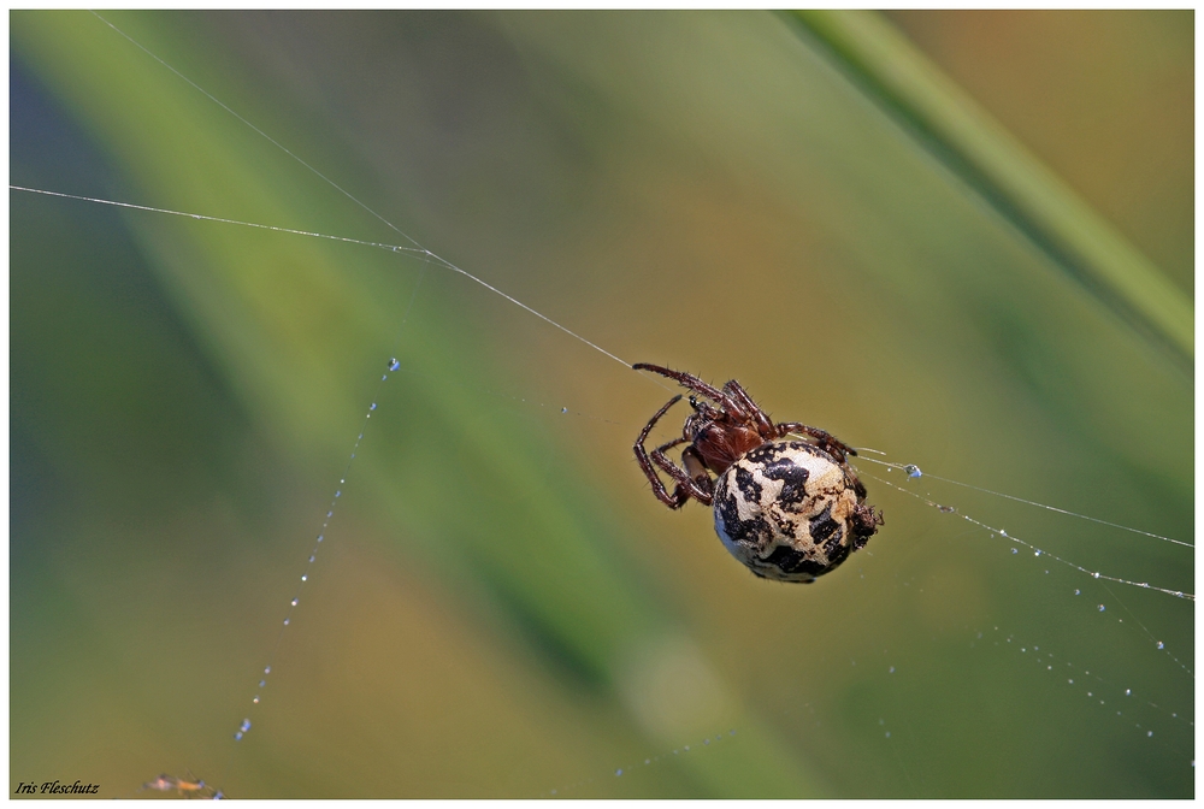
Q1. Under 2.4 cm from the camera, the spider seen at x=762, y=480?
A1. no

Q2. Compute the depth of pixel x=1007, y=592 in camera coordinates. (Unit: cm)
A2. roughly 4.8 cm

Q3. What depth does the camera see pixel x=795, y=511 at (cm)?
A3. roughly 3.8 cm

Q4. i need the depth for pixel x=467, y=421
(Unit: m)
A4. roughly 0.042 m

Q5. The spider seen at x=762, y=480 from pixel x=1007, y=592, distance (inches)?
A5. roughly 0.7 in

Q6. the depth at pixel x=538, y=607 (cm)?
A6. roughly 4.1 cm

